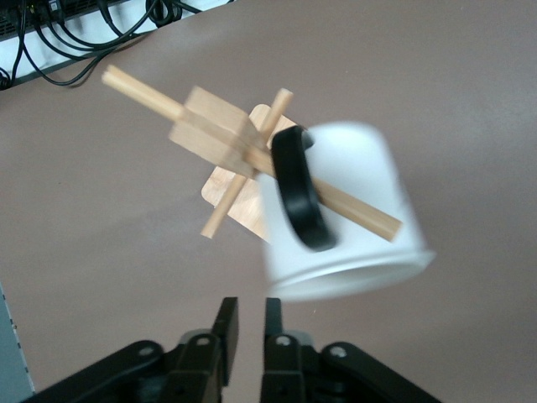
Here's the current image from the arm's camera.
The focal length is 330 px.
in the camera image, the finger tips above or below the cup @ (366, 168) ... below
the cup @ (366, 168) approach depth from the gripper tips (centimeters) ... 1.7
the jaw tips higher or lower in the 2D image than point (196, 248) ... lower
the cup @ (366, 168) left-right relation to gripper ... right
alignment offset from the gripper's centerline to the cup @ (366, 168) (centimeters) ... 6.1 to the right, then 8.1 up
